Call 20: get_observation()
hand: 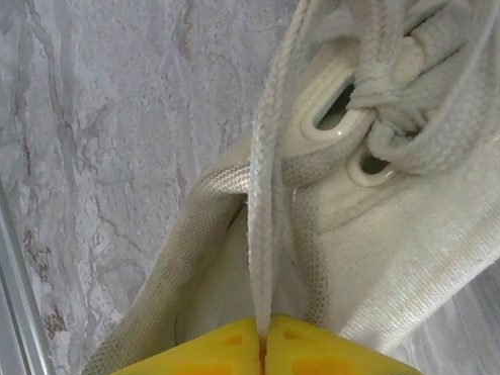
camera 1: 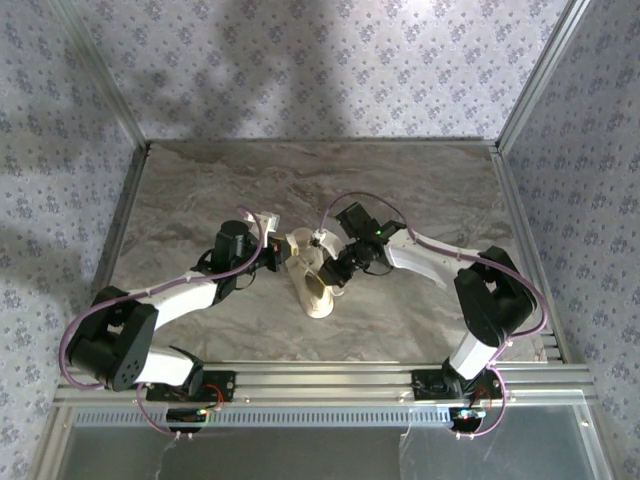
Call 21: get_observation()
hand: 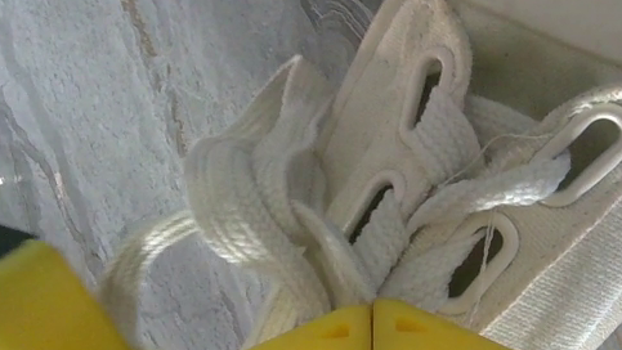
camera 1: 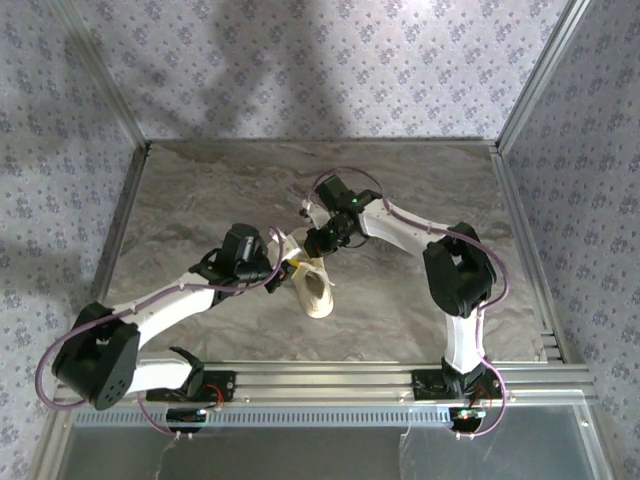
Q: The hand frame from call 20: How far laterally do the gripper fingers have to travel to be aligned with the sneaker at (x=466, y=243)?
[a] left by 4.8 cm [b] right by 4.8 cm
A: [b] right by 4.8 cm
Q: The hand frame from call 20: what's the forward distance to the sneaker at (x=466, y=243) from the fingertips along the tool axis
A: 0.8 cm.
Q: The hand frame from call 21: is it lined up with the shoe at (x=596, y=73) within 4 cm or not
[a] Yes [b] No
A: [b] No
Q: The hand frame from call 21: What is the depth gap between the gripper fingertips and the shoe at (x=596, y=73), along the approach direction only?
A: 2.4 cm.
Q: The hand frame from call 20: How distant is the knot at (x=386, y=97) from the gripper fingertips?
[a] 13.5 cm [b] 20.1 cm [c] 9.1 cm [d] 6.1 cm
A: [d] 6.1 cm
